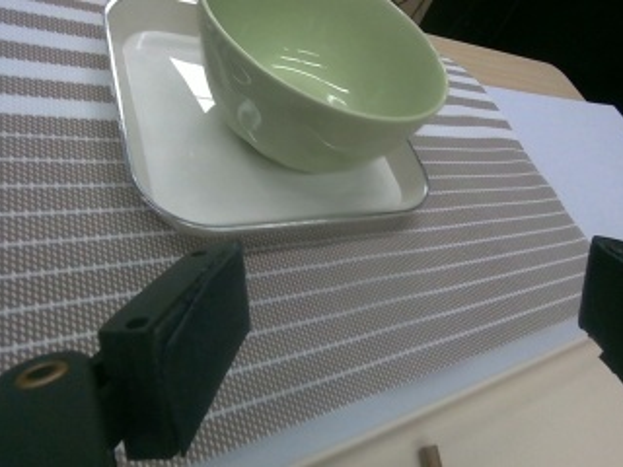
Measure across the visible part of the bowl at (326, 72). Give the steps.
Real size ≈ 11.1 cm
Edge pixels: (211, 86), (446, 86)
Size in pixels = 446 - 211 = 235 px
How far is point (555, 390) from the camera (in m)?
0.220
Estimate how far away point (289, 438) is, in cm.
15.2
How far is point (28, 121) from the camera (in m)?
0.173
